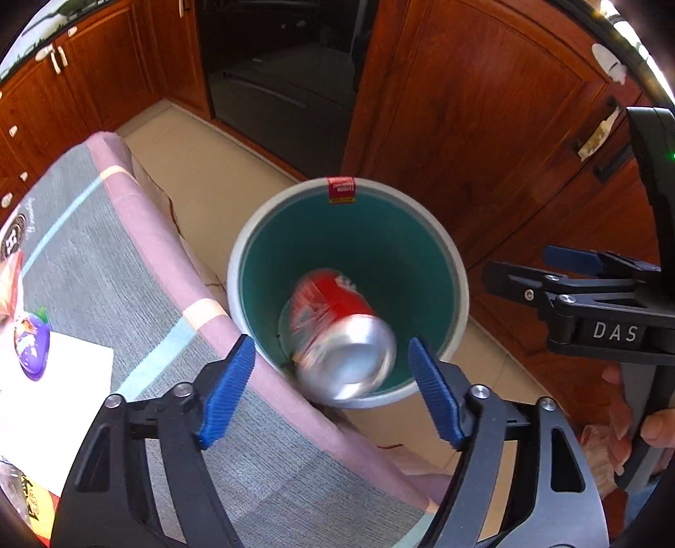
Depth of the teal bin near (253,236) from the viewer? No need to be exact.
24 cm.
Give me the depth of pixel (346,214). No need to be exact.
32 cm.
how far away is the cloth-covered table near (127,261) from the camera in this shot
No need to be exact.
15 cm.
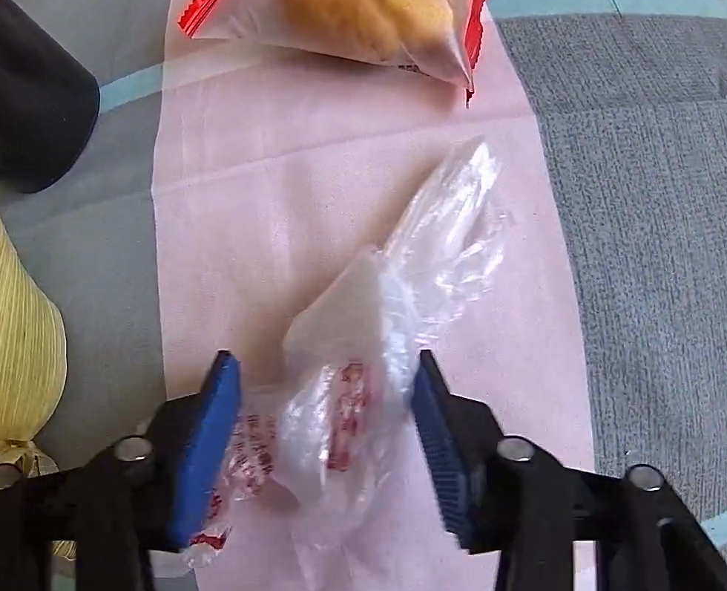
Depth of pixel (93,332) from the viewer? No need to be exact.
14 cm.
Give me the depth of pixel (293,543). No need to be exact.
13 cm.
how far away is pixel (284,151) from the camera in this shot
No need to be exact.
14 cm.
